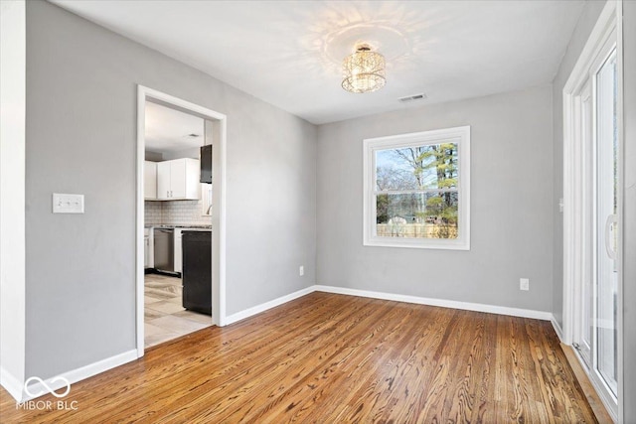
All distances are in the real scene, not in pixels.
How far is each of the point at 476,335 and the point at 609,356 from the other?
3.77 feet

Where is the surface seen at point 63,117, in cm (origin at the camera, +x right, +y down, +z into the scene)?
(-166, -61, 216)

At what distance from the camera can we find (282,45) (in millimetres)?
2662

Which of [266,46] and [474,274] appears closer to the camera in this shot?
[266,46]

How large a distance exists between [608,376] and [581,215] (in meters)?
1.19

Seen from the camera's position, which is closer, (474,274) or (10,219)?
(10,219)

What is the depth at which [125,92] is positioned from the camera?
2.52m

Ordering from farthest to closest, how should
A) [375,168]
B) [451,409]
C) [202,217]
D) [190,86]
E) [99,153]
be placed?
[202,217]
[375,168]
[190,86]
[99,153]
[451,409]

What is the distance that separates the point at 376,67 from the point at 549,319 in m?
3.09

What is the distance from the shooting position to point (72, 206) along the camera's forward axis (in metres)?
2.20

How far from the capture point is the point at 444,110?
404cm

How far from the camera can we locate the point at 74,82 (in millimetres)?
2217

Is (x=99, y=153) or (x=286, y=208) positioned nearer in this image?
(x=99, y=153)

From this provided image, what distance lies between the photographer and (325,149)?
4.91m

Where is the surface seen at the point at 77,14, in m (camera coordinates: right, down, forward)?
(-1.62, -1.33, 2.23)

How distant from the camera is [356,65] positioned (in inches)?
104

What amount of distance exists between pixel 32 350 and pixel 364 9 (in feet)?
9.83

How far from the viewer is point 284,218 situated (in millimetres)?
4312

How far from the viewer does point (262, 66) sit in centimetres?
303

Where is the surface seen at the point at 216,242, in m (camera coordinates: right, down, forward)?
(-1.04, 0.31, 3.38)

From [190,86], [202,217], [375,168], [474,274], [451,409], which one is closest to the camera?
[451,409]

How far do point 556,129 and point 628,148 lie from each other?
2.05 metres

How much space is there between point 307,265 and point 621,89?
3.84 m
